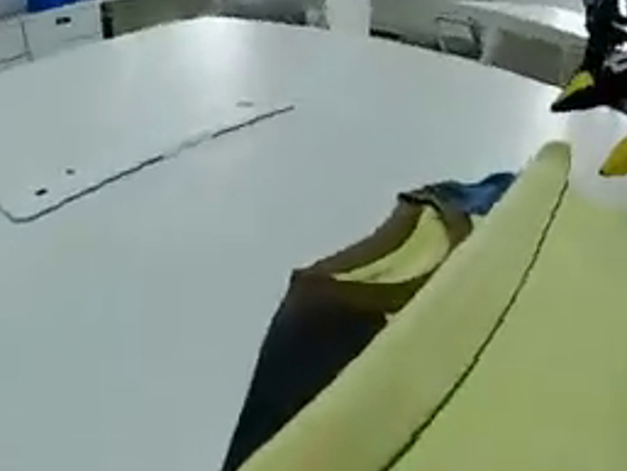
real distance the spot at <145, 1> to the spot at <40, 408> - 273.8 cm
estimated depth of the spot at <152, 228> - 30.4 cm
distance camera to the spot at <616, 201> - 38.8 cm
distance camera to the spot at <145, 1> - 244.8 cm
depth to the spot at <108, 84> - 61.2 cm
